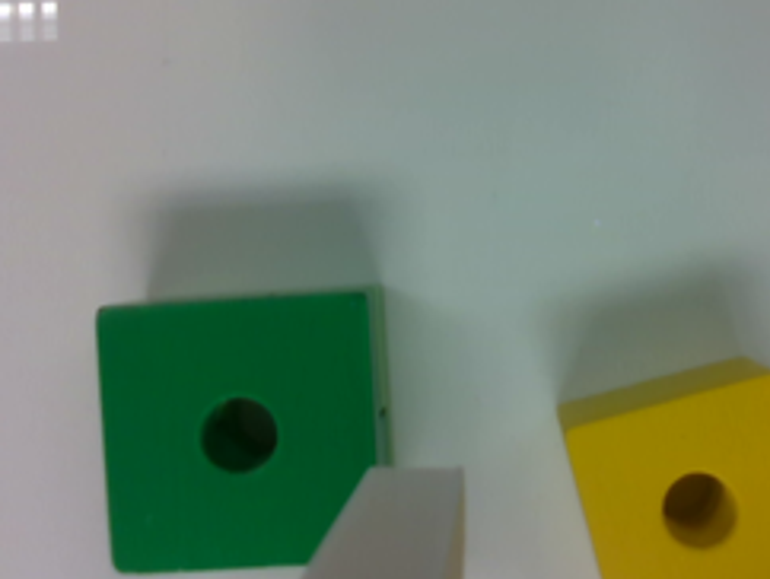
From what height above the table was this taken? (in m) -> It's 0.246 m up.
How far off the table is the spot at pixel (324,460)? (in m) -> It's 0.029 m up.
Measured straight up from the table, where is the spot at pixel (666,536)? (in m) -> It's 0.029 m up.
